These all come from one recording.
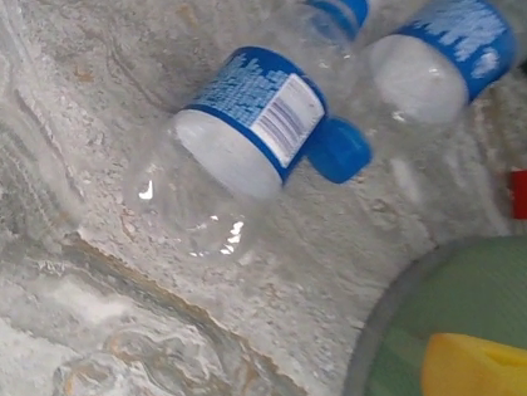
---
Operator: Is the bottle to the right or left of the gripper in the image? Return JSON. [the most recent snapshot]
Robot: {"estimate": "right"}
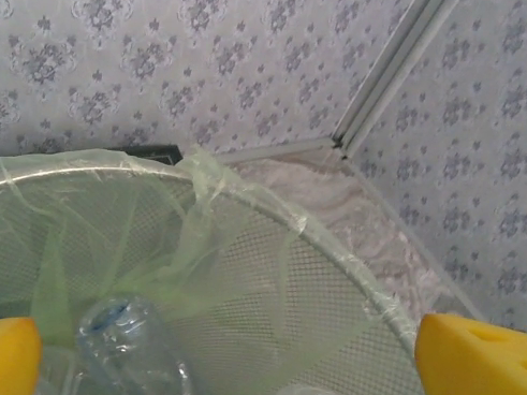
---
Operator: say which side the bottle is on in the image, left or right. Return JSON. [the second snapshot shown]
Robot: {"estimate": "left"}
